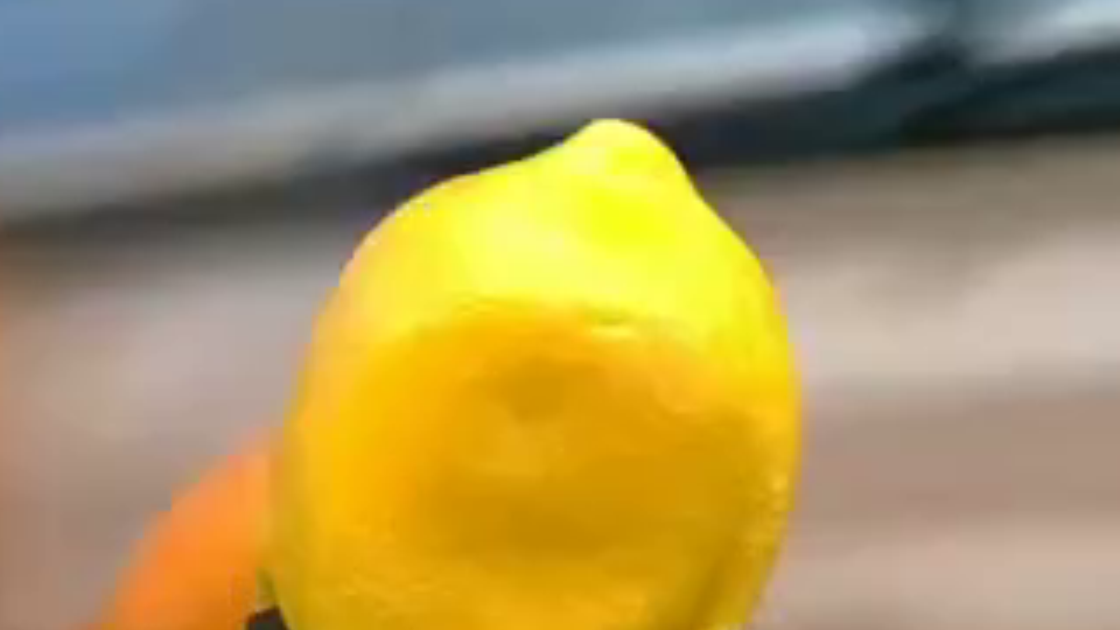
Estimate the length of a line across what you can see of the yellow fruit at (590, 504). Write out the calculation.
Real size: about 4.2 cm
Edge pixels: (274, 504), (785, 504)
Size in pixels = 785 - 274 = 511 px
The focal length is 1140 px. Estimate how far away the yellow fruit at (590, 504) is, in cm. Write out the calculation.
Depth = focal length * real size / size in pixels = 1140 * 4.2 / 511 = 9.4 cm
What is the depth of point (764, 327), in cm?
9.4
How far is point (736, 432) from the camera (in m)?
0.088
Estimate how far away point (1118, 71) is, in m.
0.276
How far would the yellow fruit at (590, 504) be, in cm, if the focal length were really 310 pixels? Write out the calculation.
Depth = focal length * real size / size in pixels = 310 * 4.2 / 511 = 2.5 cm
